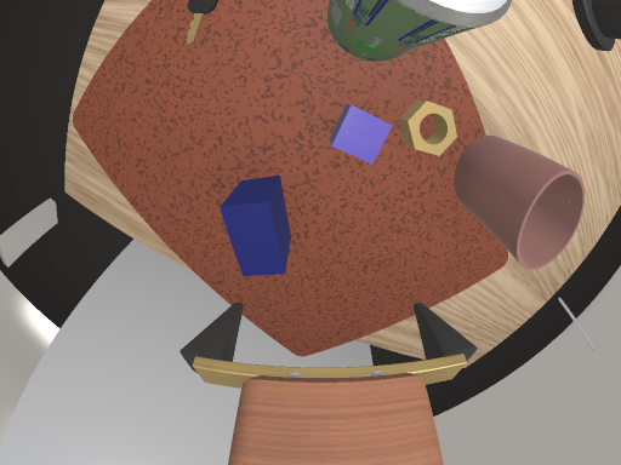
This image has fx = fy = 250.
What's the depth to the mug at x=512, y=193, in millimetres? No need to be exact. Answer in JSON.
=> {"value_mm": 120}
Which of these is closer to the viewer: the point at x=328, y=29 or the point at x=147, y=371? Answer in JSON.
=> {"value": "point at x=328, y=29"}
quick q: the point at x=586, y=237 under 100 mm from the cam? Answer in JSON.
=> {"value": false}
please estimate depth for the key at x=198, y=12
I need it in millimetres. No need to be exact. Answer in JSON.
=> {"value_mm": 122}
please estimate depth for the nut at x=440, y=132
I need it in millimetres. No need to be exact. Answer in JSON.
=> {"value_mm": 165}
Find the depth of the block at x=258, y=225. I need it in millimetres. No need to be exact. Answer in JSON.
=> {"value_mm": 164}
